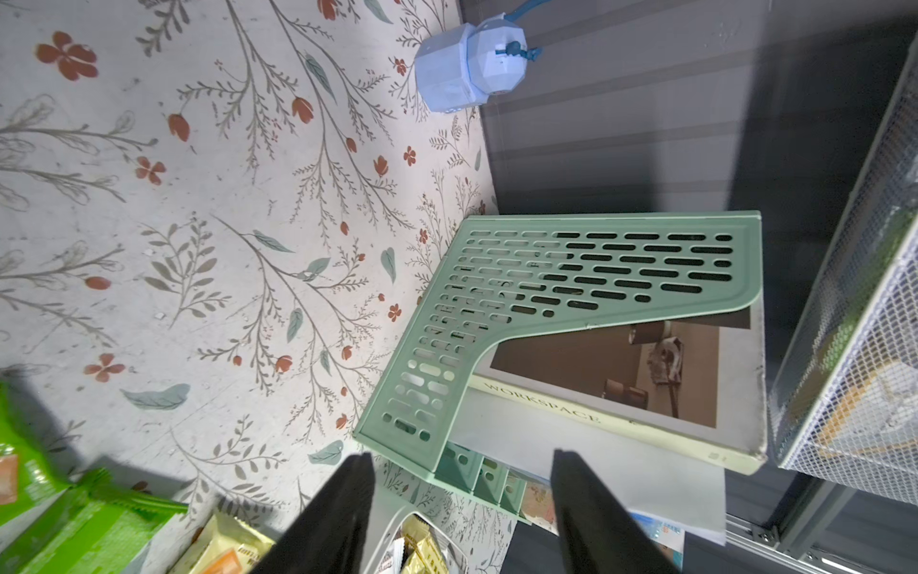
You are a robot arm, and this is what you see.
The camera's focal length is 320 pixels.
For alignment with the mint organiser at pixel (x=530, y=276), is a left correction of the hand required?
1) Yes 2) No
2)
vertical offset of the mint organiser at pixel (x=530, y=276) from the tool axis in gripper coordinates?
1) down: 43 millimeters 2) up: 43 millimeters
1)
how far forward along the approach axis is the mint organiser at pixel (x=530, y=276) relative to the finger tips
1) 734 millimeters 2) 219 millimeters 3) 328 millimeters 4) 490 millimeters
2)
